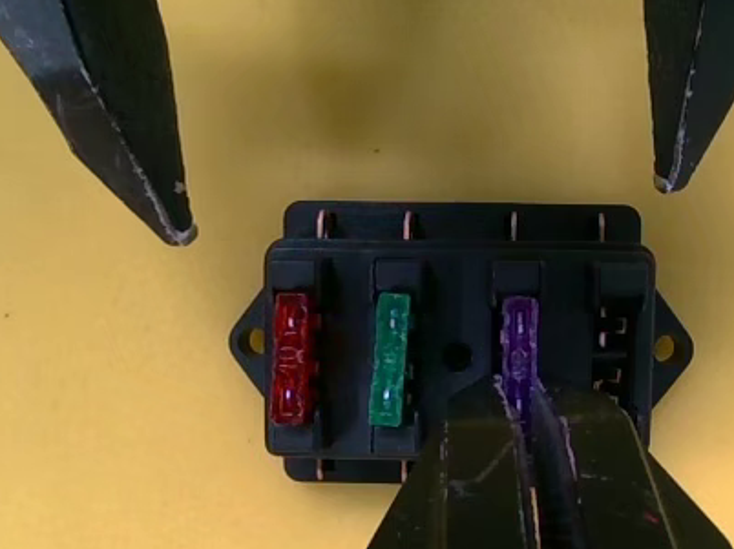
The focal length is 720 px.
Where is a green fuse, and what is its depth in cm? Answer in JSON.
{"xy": [393, 358], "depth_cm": 11.9}
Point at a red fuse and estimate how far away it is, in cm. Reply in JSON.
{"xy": [293, 358], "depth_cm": 11.9}
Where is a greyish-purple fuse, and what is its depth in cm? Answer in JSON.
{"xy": [519, 343], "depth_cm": 11.3}
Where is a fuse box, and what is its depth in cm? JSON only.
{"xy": [461, 338], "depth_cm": 12.4}
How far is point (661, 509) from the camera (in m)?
0.067
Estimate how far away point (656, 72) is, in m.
0.103
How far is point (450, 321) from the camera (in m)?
0.123
